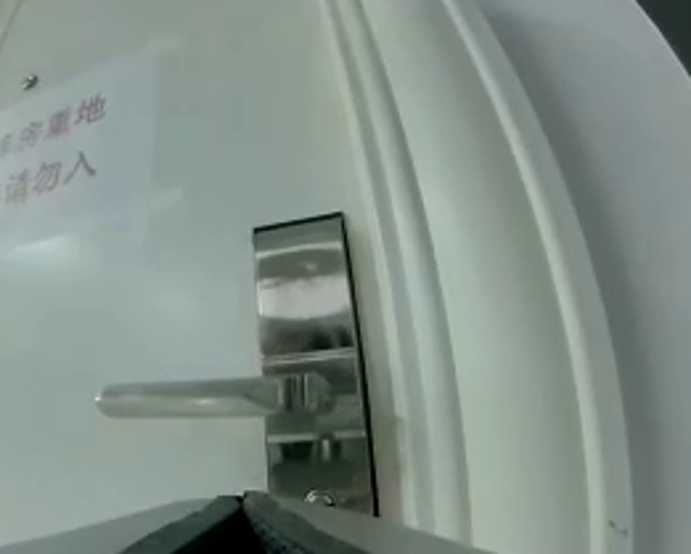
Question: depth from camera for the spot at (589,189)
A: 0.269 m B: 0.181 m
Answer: A

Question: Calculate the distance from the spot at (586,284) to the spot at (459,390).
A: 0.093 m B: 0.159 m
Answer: A

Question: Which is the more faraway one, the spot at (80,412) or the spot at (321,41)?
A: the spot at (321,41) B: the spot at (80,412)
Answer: A

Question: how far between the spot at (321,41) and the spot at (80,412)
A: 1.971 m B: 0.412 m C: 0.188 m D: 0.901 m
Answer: B

